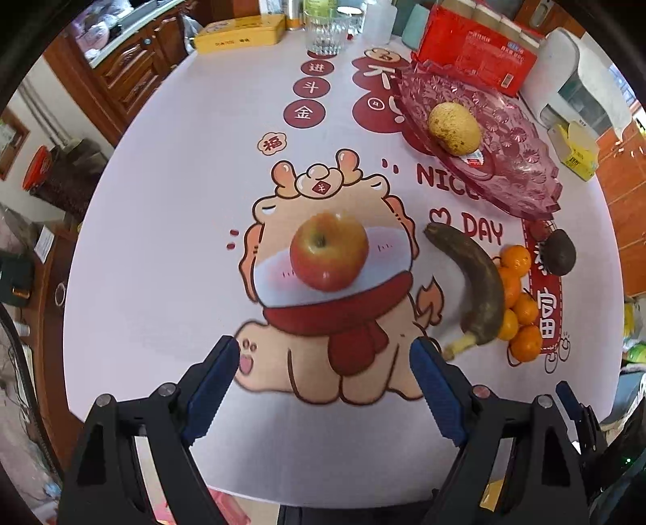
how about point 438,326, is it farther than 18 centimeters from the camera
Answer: yep
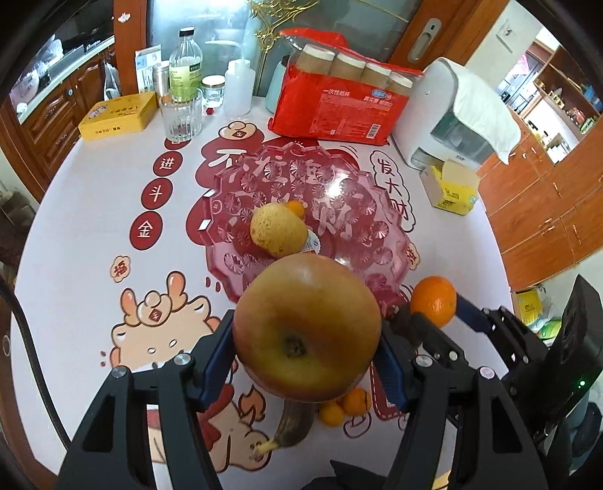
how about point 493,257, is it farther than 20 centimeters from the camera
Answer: yep
